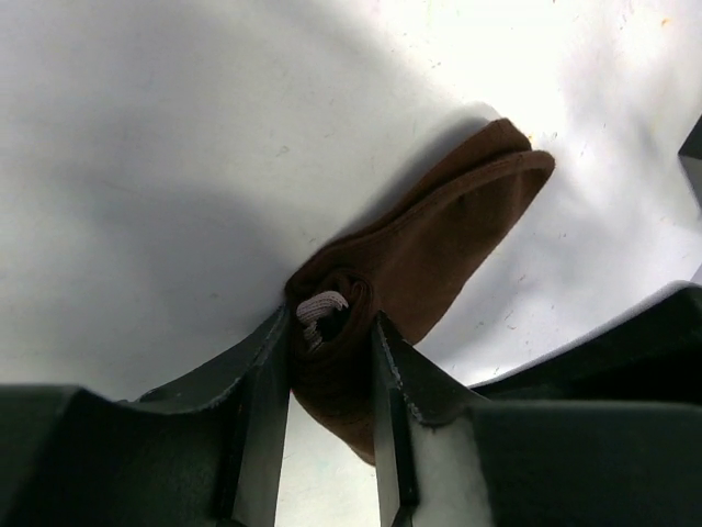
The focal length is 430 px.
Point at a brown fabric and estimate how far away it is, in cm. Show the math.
Location: (406, 266)
Endpoints: (307, 410), (477, 133)
Size in pixels = √((477 - 307)² + (410 - 133)²) = 325 px
Physical size ≈ 11.9 cm
Distance = focal length × physical size / size in pixels = 430 × 11.9 / 325 = 15.7 cm
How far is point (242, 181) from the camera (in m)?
0.120
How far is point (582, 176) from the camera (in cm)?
24.4
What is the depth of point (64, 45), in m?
0.083
